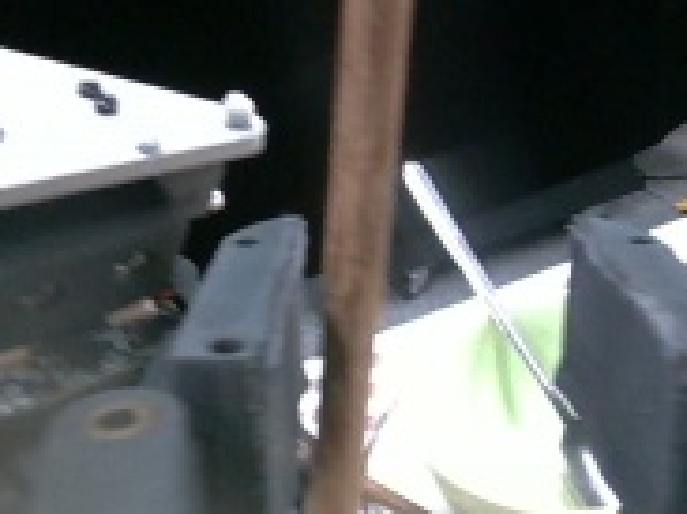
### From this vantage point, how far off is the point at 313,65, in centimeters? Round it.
129 cm

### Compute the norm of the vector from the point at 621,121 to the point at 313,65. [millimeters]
696 mm

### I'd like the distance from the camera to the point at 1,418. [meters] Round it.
0.16 m

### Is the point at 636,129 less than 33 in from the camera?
no

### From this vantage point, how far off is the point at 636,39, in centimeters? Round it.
155 cm

